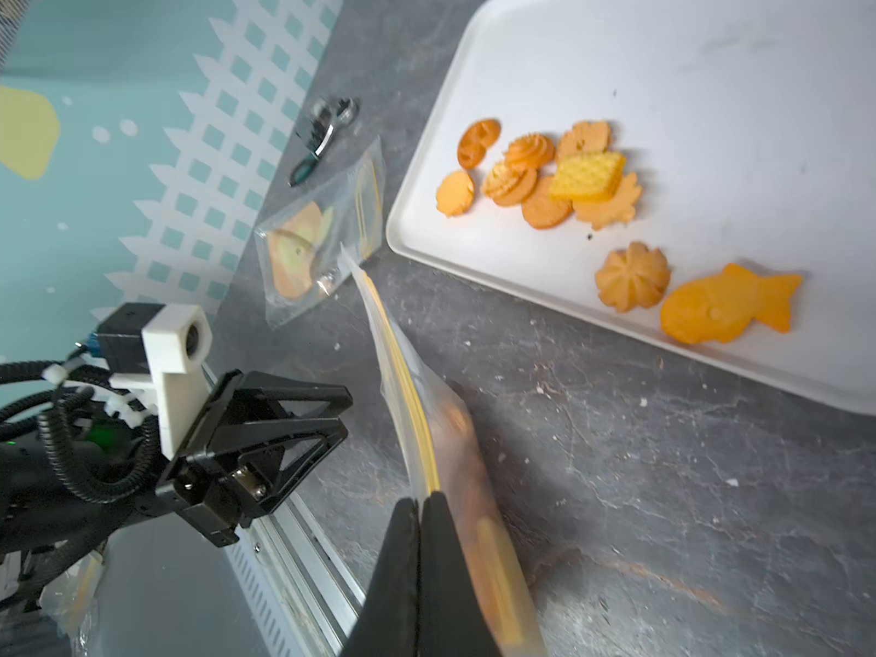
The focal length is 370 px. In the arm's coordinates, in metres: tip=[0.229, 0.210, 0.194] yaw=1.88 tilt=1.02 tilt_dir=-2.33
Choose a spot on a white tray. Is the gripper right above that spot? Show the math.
White tray: pixel (776, 108)
Spot straight below the gripper: (597, 500)
Offset right in the picture: about 0.137 m
Offset up in the picture: about 0.206 m
Picture right, in the arm's axes = (cos(yaw), sin(yaw)) = (cos(1.88), sin(1.88)) = (-0.304, 0.953)
Picture up, in the arm's axes = (-sin(yaw), cos(yaw)) = (-0.953, -0.304)
Move = offset right * picture right + offset up * picture up = 0.137 * (-0.304, 0.953) + 0.206 * (-0.953, -0.304) = (-0.238, 0.068) m
Goal = tip + move = (0.229, 0.210) + (-0.238, 0.068) = (-0.009, 0.278) m
Distance to move = sqrt((-0.238)^2 + 0.068^2) = 0.248 m
Lined up (within 0.02 m)? 0.248 >= 0.02, so no
